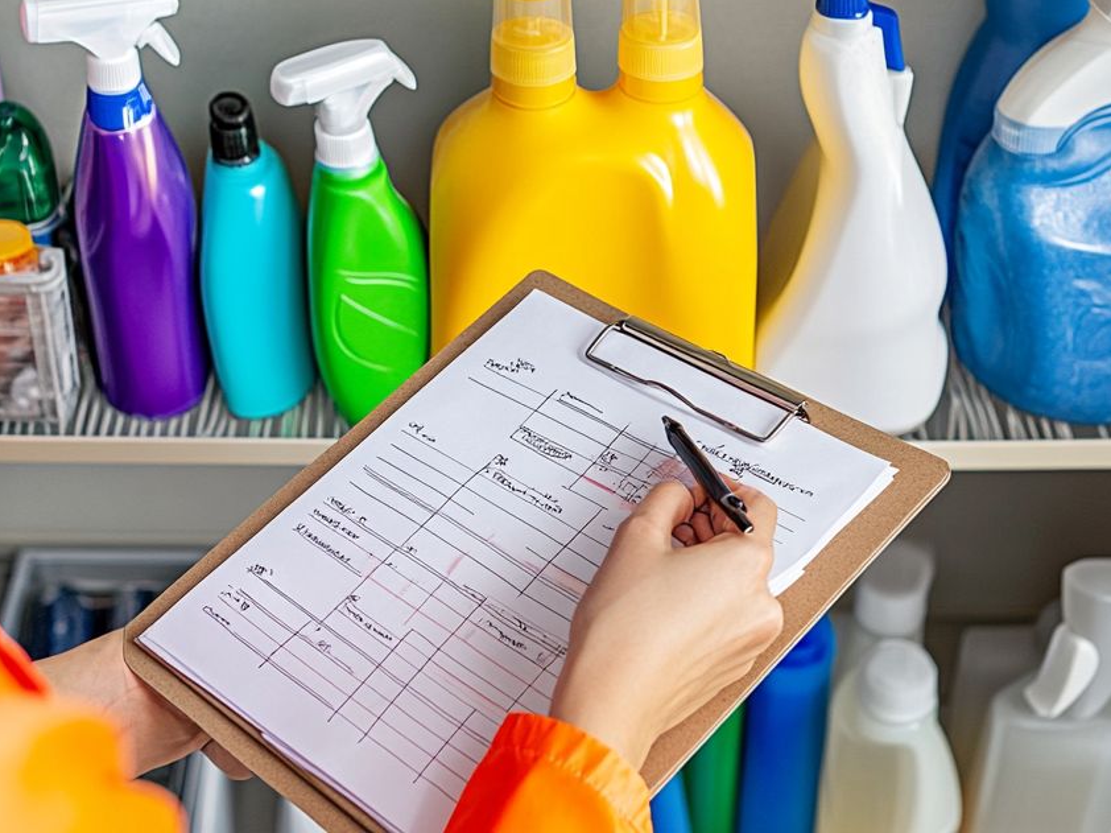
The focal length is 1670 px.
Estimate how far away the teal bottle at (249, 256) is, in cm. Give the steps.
Opposite edges: (237, 92), (266, 419)
Physical size ≈ 20.7 cm
Size in pixels = √((266 - 237)² + (419 - 92)²) = 328 px
Depth = focal length × physical size / size in pixels = 1670 × 20.7 / 328 = 105.4 cm
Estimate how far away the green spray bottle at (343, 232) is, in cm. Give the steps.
Opposite edges: (331, 43), (389, 395)
Physical size ≈ 22.0 cm
Size in pixels = √((389 - 331)² + (395 - 43)²) = 357 px
Depth = focal length × physical size / size in pixels = 1670 × 22.0 / 357 = 102.9 cm
